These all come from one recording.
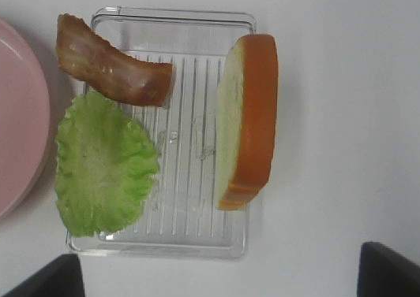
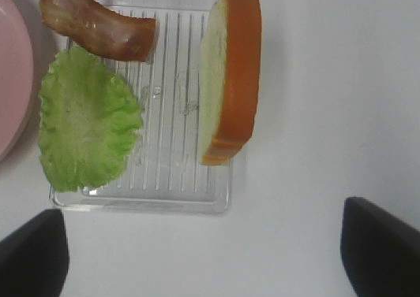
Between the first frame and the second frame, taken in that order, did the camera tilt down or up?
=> down
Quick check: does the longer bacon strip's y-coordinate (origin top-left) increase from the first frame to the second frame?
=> no
